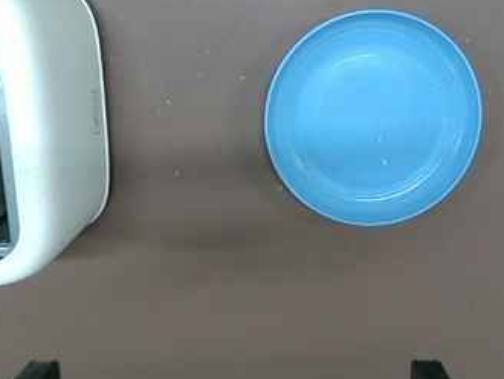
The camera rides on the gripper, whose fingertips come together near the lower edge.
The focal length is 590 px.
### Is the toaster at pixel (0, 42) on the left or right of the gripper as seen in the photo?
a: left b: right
a: left

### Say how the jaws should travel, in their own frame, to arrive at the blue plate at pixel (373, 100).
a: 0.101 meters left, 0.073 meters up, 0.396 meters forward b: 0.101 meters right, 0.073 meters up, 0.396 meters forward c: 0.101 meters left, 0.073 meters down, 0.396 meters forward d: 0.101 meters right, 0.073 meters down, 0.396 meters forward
b: 0.101 meters right, 0.073 meters up, 0.396 meters forward

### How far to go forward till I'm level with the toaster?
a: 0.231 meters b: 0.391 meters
a: 0.231 meters

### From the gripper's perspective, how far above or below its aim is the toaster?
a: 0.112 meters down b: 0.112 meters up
b: 0.112 meters up

